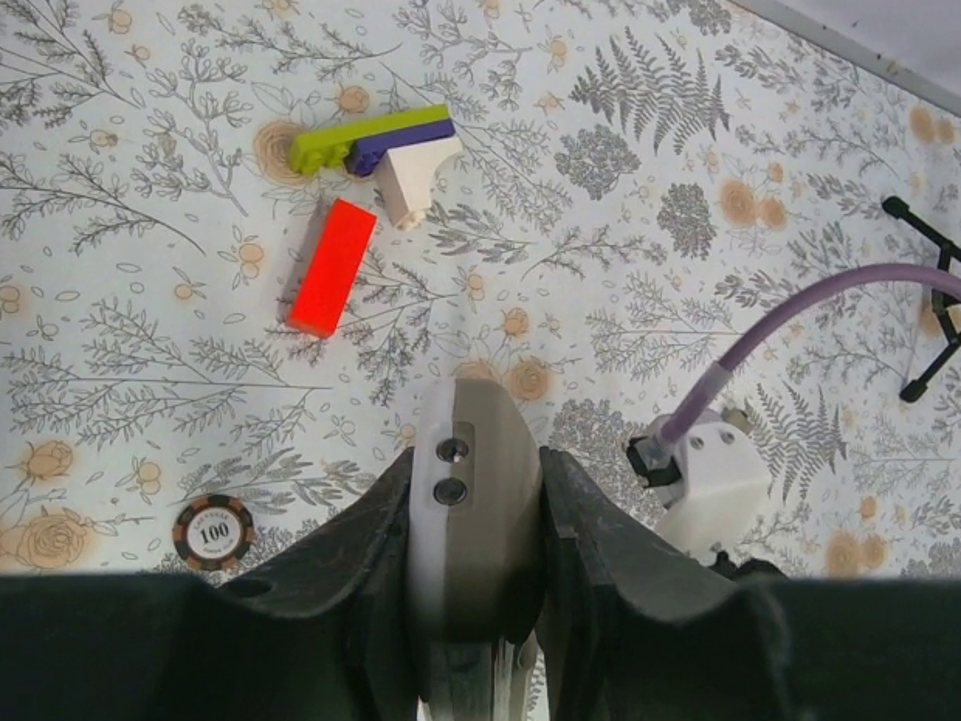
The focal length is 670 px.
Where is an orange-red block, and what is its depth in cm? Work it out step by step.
Pixel: (347, 231)
Endpoints: (308, 332), (357, 206)
Span in pixels = sqrt((357 - 308)^2 + (332 - 206)^2) = 135 px
Physical span ≈ 7.8 cm
Distance from the camera = focal length * physical span / span in pixels = 670 * 7.8 / 135 = 38.7 cm
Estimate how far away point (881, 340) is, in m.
0.617
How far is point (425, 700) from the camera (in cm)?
10.9
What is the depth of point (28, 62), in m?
0.338
